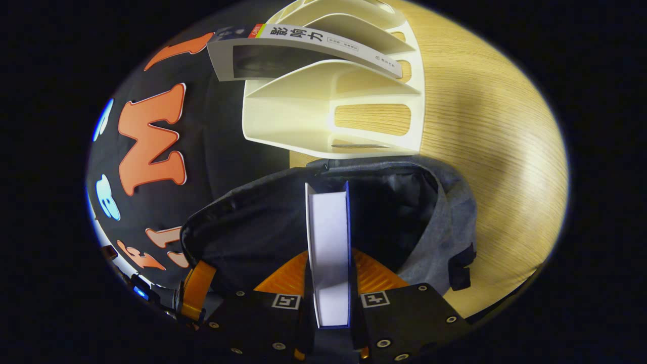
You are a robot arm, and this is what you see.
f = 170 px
Input: closest to cam between the bookshelf at (333, 108) and the spot at pixel (393, 112)?
Output: spot at pixel (393, 112)
Input: Which of these is closer to the viewer: the spot at pixel (238, 181) or the spot at pixel (402, 125)?
Output: spot at pixel (402, 125)
Input: Depth reading at the spot at pixel (322, 206) (m)?
Output: 0.118
Input: Camera-wise, the spot at pixel (335, 116) or the spot at pixel (424, 88), which is closer?
Output: spot at pixel (424, 88)
